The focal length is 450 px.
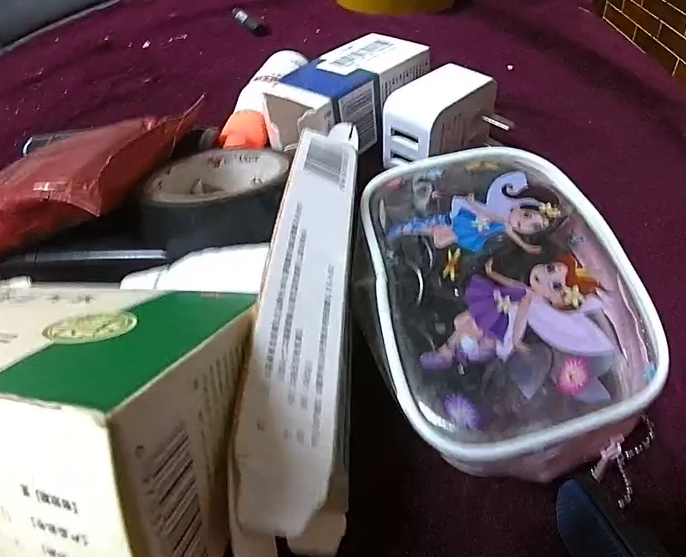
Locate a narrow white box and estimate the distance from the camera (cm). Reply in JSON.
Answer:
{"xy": [303, 320], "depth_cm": 9.8}

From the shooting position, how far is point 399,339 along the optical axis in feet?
0.35

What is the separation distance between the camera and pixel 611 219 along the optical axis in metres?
0.16

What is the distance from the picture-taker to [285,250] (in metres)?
0.11

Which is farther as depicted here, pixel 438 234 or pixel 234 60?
pixel 234 60

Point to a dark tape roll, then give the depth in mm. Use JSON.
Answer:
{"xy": [208, 196], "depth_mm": 139}

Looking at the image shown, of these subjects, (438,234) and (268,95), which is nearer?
(438,234)

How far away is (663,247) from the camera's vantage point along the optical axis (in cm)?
15.4

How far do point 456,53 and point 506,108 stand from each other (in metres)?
0.08

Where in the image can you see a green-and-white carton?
(48, 415)

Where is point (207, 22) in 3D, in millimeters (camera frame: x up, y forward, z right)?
(234, 344, -123)

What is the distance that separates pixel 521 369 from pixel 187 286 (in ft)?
0.30

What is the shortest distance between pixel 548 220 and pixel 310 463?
0.308ft

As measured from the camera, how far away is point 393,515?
4.05 inches

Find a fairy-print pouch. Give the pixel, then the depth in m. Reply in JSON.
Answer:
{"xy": [509, 312], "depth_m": 0.104}

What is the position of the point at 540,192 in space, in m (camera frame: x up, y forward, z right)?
(0.028, 0.128, 0.060)

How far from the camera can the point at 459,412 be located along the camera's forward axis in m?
0.09

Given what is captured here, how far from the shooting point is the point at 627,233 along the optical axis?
0.520ft

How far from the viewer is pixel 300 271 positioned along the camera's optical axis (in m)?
0.11

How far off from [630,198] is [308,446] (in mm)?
180

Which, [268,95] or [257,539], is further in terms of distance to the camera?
[268,95]
